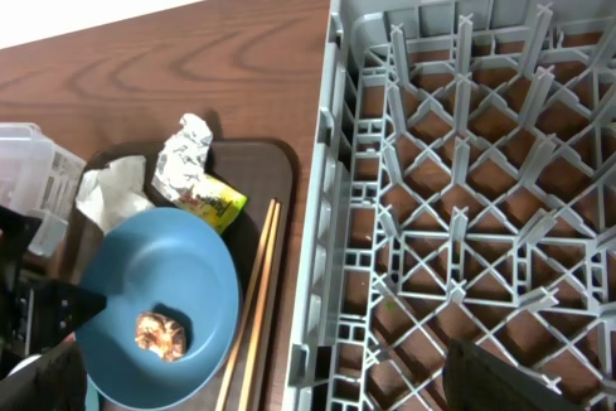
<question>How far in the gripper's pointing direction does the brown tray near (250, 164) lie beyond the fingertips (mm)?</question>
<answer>Approximately 379 mm.</answer>
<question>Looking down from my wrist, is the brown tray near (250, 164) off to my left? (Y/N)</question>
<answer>Y.</answer>
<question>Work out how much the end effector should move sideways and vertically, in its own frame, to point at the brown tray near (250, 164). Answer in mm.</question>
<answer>25 mm left; 60 mm down.</answer>
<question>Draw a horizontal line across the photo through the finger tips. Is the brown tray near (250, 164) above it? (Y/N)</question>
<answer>Y.</answer>
